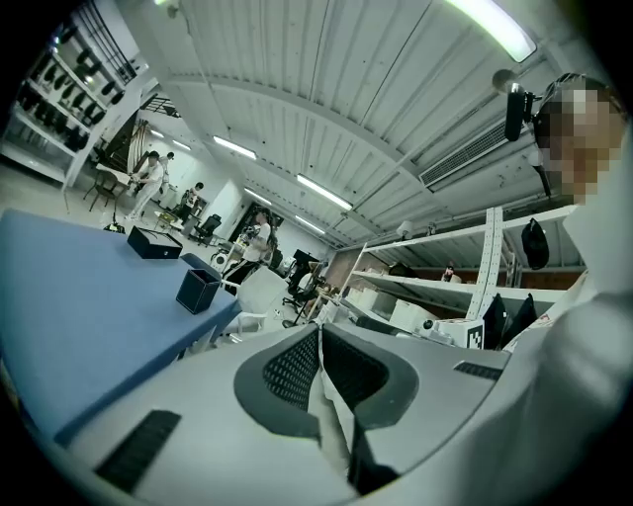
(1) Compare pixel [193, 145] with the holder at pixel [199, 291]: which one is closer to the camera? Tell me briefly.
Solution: the holder at pixel [199, 291]
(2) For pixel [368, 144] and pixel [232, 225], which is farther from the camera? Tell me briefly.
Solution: Pixel [232, 225] lies farther out.
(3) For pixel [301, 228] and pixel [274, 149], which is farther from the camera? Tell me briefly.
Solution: Pixel [301, 228] is more distant.
